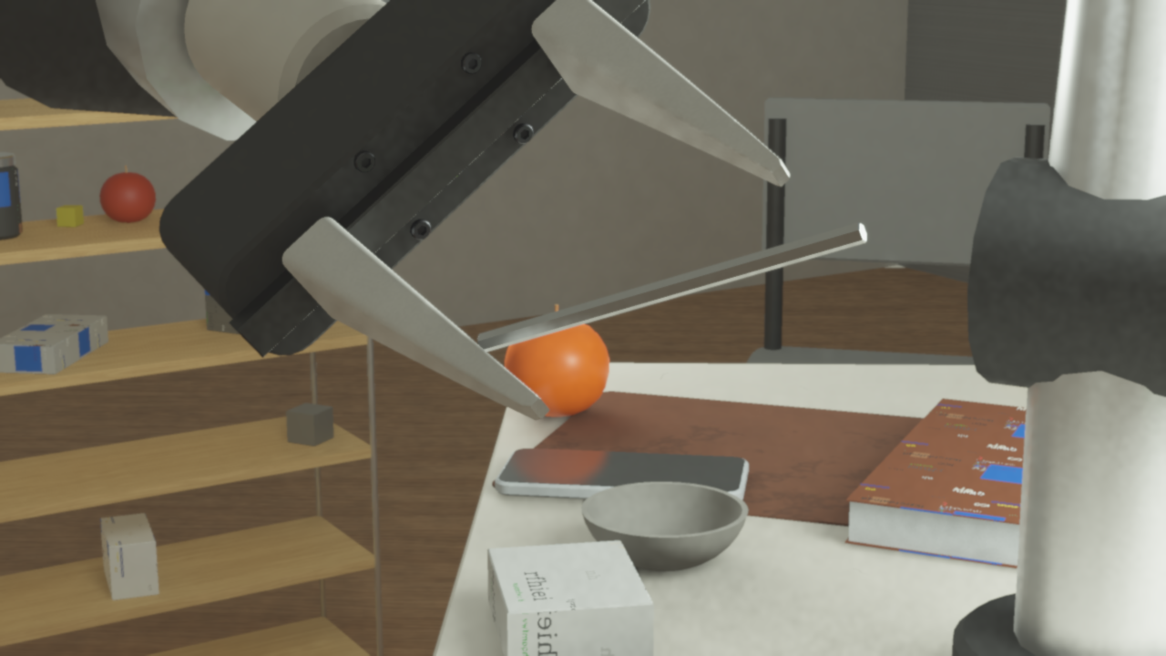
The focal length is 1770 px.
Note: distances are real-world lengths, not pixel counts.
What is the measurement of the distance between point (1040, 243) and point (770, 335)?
6.827 feet

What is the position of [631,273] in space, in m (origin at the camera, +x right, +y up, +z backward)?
(0.142, 0.158, -5.163)

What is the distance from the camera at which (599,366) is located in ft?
3.816

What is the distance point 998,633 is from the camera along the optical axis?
747mm

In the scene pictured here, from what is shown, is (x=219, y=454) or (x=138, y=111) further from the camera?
(x=219, y=454)

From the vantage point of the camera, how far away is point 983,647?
2.407 ft

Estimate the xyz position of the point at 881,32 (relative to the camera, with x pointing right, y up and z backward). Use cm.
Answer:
(92.3, 91.4, -546.7)

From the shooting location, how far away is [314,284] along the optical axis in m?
0.391

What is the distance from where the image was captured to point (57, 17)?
21.21 inches

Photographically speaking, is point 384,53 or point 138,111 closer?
point 384,53

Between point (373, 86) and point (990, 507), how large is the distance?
594 millimetres

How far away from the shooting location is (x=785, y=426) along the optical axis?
3.801ft

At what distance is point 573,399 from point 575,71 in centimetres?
75.9

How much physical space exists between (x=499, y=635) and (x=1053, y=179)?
1.081 feet

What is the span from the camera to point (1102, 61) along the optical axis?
0.679 m

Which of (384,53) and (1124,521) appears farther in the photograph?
(1124,521)

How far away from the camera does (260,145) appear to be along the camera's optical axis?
1.407ft
